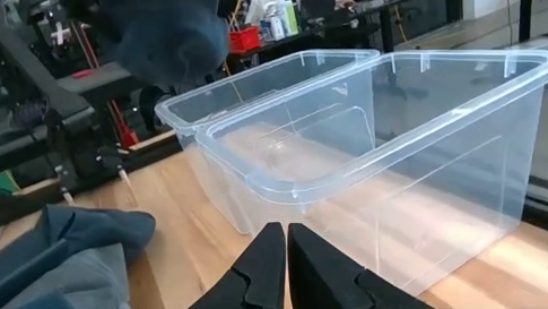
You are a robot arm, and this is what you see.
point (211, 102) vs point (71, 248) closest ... Point (71, 248)
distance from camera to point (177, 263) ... 41 cm
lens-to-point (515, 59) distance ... 30 cm
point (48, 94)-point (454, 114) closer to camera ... Point (454, 114)
